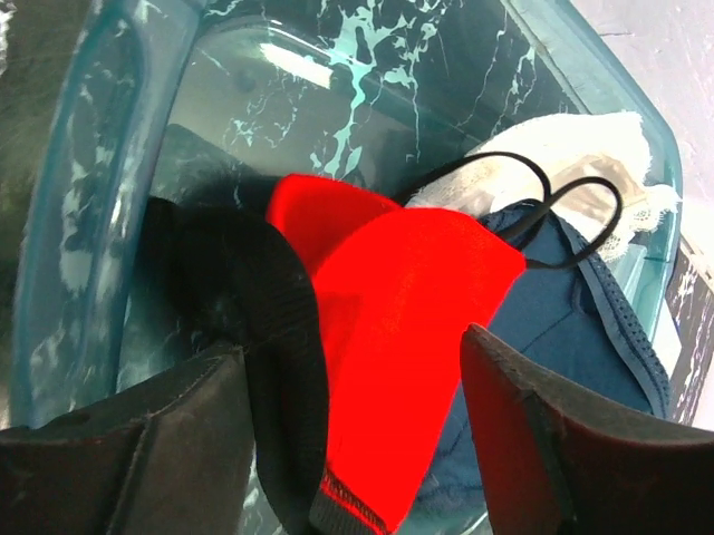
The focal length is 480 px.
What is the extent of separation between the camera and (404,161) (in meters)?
0.27

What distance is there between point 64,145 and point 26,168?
1.6 cm

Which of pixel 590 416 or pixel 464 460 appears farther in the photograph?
pixel 464 460

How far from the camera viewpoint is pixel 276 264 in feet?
0.42

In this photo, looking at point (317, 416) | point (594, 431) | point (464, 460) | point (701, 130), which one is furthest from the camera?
point (701, 130)

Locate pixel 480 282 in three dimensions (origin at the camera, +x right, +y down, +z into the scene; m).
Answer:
(0.050, 0.006, 0.193)

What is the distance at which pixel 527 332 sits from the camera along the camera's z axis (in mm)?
237

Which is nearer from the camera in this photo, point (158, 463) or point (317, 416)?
point (158, 463)

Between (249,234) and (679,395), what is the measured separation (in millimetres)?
797

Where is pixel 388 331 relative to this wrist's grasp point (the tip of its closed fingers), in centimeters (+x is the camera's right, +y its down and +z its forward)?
(1.0, 0.4, 2.4)

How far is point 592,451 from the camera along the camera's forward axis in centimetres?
6.1

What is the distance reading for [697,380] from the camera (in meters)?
0.76

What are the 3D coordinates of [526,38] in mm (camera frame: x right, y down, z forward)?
(113, -153, 317)

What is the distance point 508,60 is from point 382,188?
13.7 centimetres

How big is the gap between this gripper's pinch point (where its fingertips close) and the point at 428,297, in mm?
41

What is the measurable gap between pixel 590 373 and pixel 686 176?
362mm

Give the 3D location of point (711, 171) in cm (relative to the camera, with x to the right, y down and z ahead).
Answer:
(35.3, -9.6, 46.6)

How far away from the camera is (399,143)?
262 mm

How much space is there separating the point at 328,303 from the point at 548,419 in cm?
10.1

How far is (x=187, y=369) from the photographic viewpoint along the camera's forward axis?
0.10m

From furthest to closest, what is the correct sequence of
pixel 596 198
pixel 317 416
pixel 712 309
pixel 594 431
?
pixel 712 309, pixel 596 198, pixel 317 416, pixel 594 431

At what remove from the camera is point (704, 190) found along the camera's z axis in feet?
1.66

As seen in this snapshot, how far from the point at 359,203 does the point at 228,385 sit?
0.10 meters

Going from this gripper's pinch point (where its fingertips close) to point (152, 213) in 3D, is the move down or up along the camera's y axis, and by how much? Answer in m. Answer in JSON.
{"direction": "up", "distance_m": 0.040}

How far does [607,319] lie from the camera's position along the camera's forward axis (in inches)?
9.67

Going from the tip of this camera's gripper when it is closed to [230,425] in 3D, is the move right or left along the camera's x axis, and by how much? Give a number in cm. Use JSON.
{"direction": "left", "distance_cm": 3.1}

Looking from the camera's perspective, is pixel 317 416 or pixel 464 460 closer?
pixel 317 416
